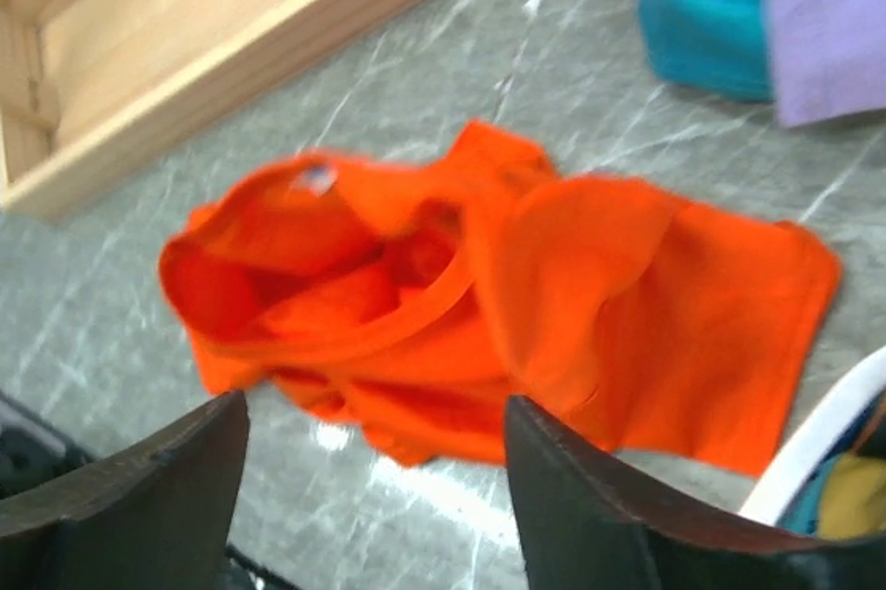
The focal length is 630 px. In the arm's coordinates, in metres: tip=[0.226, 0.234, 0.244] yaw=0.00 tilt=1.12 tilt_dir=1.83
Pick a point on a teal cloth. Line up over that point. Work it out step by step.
Teal cloth: pixel (704, 34)
Spot straight below the gripper: (580, 431)
Error right in the image ≈ 0.081 m
Error up in the image ≈ 0.188 m
Image right, in the arm's axes = (cos(yaw), sin(yaw)) = (cos(0.00), sin(0.00)) = (1.000, 0.000)
Image up, in the arm's axes = (-sin(yaw), cos(yaw)) = (0.000, 1.000)
Move = error right × image right + error up × image up = 0.081 × (1.000, 0.000) + 0.188 × (0.000, 1.000) = (0.081, 0.188) m
Goal = tip + move = (0.226, 0.234) + (0.081, 0.188) = (0.307, 0.422) m
Length of the move = √(0.081² + 0.188²) = 0.205 m
Already lined up (within 0.02 m)? 0.205 ≥ 0.02, so no
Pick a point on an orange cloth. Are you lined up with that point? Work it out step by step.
Orange cloth: pixel (347, 256)
Spot straight below the gripper: (580, 431)
Error right in the image ≈ -0.102 m
Error up in the image ≈ 0.094 m
Image right, in the arm's axes = (cos(yaw), sin(yaw)) = (cos(0.00), sin(0.00)) = (1.000, 0.000)
Image up, in the arm's axes = (-sin(yaw), cos(yaw)) = (0.000, 1.000)
Move = error right × image right + error up × image up = -0.102 × (1.000, 0.000) + 0.094 × (0.000, 1.000) = (-0.102, 0.094) m
Goal = tip + move = (0.226, 0.234) + (-0.102, 0.094) = (0.124, 0.328) m
Length of the move = √((-0.102)² + 0.094²) = 0.139 m
Lined up (within 0.02 m)? 0.139 ≥ 0.02, so no
